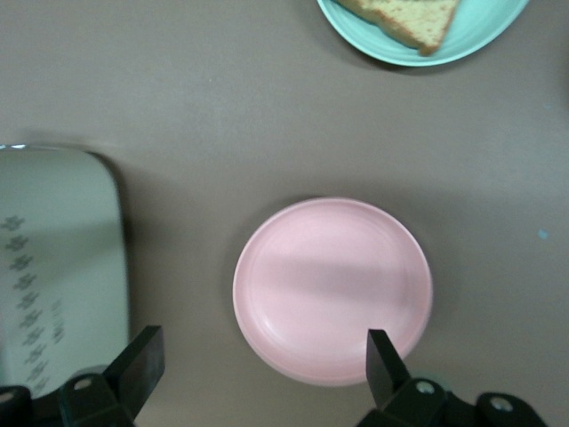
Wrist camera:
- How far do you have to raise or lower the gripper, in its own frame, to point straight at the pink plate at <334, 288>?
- You'd move 0.031 m down.
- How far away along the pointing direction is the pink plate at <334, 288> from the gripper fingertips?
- Approx. 0.201 m.
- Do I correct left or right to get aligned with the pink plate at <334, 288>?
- The pink plate at <334, 288>? right.
